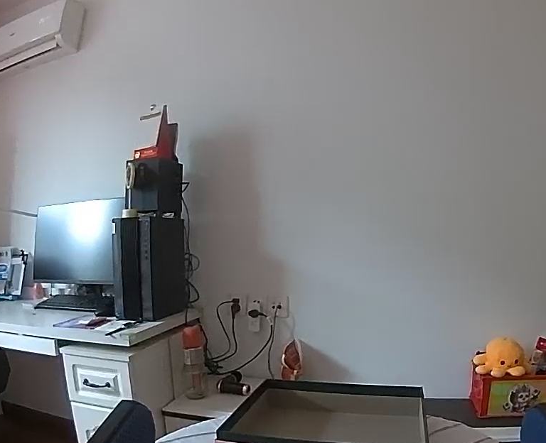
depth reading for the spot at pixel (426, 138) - 160 centimeters
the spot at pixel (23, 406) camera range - 211 centimeters
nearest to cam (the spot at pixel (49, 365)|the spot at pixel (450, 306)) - The spot at pixel (450, 306)
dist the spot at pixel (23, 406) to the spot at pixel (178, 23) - 223 centimeters
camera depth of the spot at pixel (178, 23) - 194 centimeters
